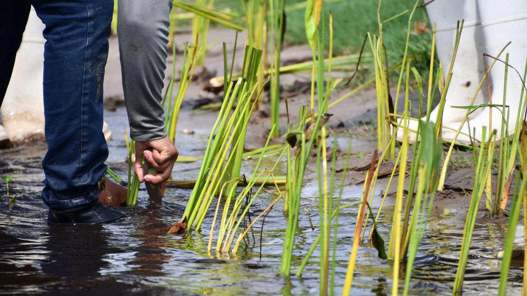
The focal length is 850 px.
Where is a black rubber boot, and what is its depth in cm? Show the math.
Position in the image: (83, 214)
Edges: (47, 216), (125, 215)
Size in pixels = sqrt((125 - 47)^2 + (216 - 215)^2) = 78 px
True size: about 20.0 cm
Distance = focal length * true size / size in pixels = 850 * 20.0 / 78 = 217.9 cm
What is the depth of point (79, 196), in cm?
214.3
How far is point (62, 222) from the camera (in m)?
2.19
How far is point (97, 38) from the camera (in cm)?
207.0
